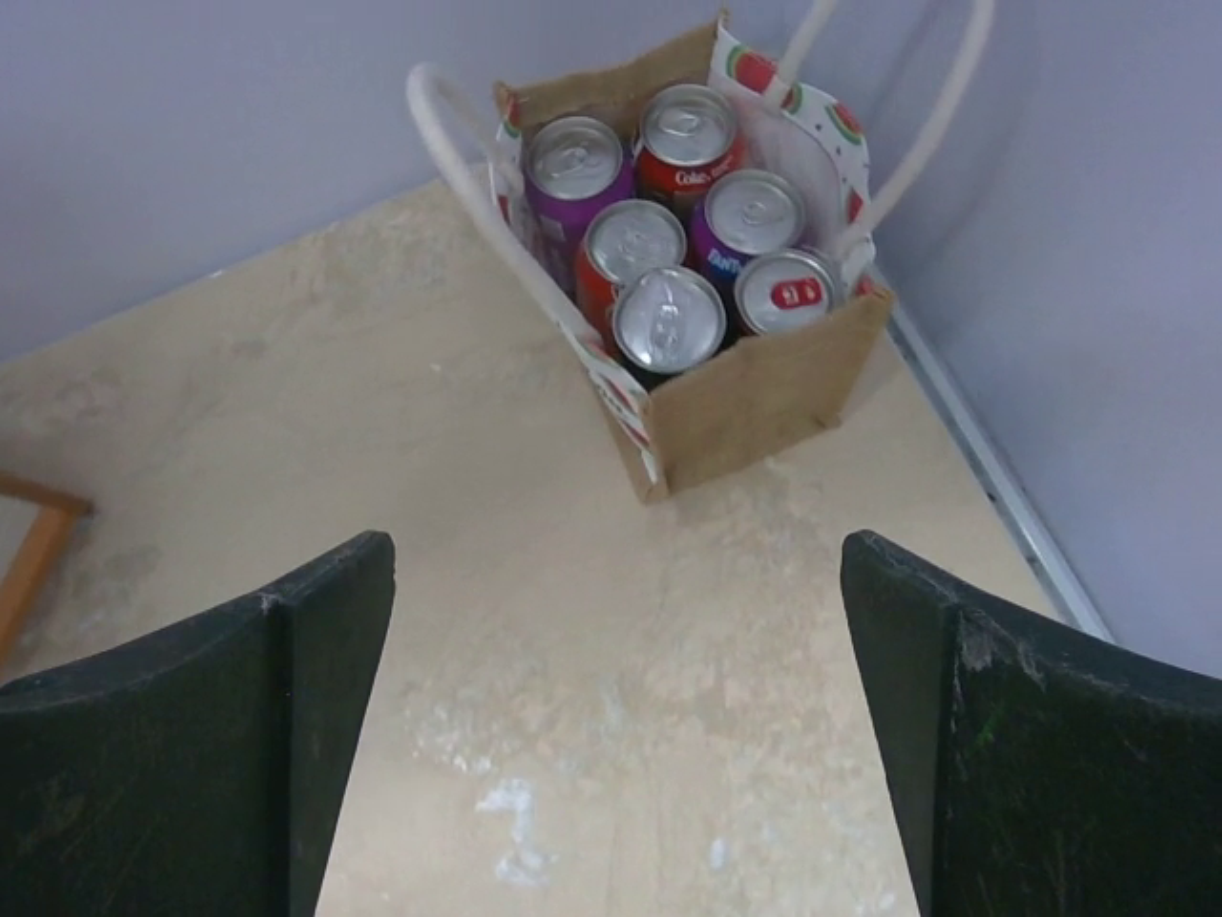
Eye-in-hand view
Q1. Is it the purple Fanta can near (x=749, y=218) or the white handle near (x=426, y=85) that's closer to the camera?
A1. I'd say the white handle.

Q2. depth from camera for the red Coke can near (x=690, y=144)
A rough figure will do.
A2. 42 centimeters.

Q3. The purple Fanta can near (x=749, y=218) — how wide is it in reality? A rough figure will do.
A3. I'd put it at 6 centimeters.

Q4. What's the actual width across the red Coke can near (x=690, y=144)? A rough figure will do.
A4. I'd say 7 centimeters.

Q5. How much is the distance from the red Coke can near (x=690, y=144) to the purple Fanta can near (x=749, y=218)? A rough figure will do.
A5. Looks like 6 centimeters.

